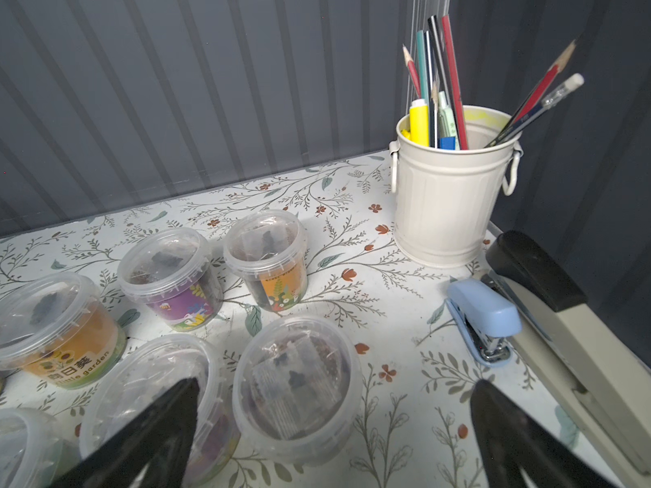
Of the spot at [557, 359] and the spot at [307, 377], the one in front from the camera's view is the spot at [307, 377].
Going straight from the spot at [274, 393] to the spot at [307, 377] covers 18 mm.
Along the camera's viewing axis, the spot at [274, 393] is 146 mm out.
